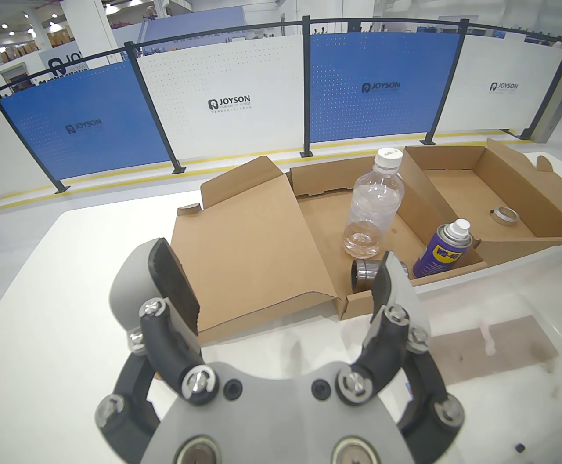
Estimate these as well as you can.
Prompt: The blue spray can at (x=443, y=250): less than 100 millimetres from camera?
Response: No

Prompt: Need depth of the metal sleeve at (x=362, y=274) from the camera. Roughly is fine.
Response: I'd say 295 millimetres.

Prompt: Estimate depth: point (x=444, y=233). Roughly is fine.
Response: About 272 millimetres.

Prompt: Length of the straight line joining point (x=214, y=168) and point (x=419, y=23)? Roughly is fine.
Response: Best guess: 2272 millimetres.

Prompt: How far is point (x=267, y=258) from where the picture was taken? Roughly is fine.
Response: That's 326 millimetres.

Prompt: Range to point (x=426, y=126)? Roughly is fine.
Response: The camera is 2202 millimetres from point (x=426, y=126).

